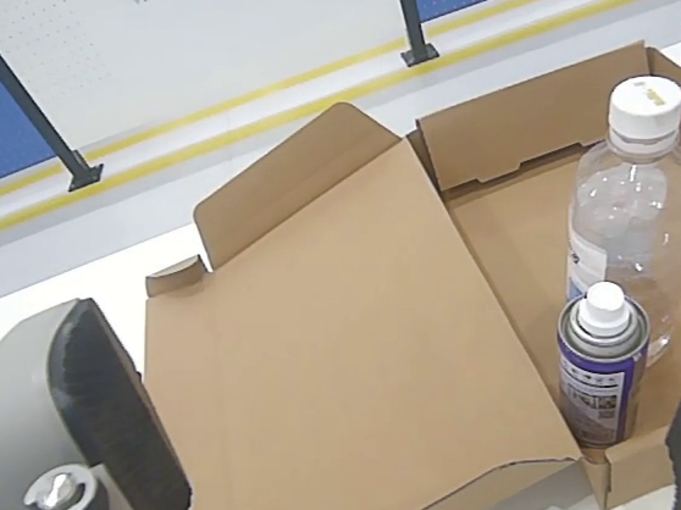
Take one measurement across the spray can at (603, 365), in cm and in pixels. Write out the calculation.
Physical size: about 4.2 cm
Endpoints: (559, 357), (643, 373)
Size in the image = sqrt((643 - 559)^2 + (373 - 357)^2) = 86 px
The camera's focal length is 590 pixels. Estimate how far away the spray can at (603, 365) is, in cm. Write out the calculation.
Distance from the camera = focal length * physical size / size in the image = 590 * 4.2 / 86 = 28.8 cm
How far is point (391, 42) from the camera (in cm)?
238.8
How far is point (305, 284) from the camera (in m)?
0.440
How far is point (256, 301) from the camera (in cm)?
45.9
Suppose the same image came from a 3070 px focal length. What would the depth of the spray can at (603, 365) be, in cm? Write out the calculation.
Distance from the camera = focal length * physical size / size in the image = 3070 * 4.2 / 86 = 149.9 cm
